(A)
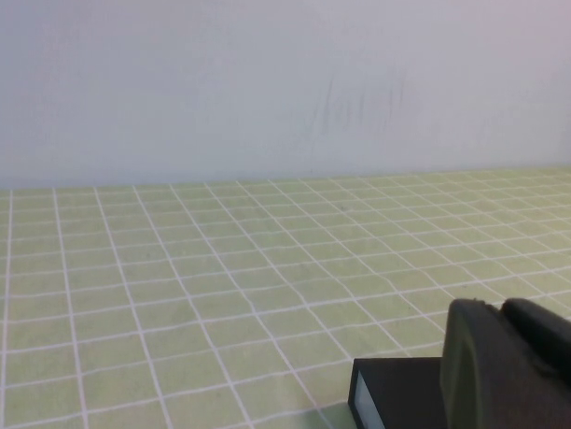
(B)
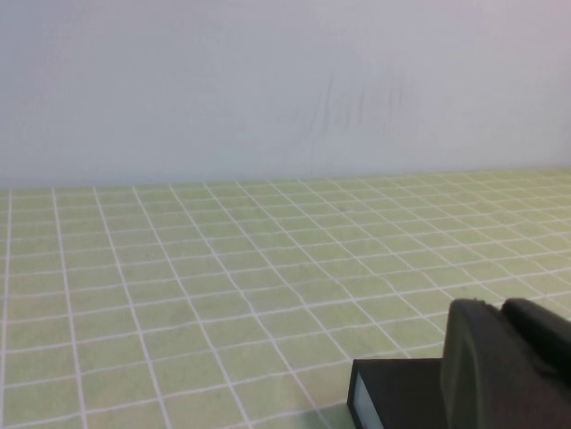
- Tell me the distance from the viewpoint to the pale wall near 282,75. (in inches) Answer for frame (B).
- Maybe 30.9 inches.
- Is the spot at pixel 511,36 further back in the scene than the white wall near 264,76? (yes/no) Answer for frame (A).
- Yes.
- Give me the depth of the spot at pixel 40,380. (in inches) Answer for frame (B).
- Around 15.1 inches.
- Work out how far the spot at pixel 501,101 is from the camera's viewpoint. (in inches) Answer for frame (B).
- I'd say 37.3 inches.
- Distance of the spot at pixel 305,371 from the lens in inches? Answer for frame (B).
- Approximately 16.3 inches.
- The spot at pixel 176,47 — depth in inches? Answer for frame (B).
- I'd say 28.1 inches.
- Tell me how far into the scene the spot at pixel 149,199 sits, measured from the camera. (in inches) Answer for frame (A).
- Depth: 28.5 inches.
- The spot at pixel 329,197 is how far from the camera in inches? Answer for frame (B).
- Close to 31.5 inches.
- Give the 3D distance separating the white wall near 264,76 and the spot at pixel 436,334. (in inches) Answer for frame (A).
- I get 17.4 inches.
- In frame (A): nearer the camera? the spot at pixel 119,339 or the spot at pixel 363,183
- The spot at pixel 119,339 is closer.
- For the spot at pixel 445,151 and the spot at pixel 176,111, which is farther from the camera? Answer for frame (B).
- The spot at pixel 445,151 is deeper.
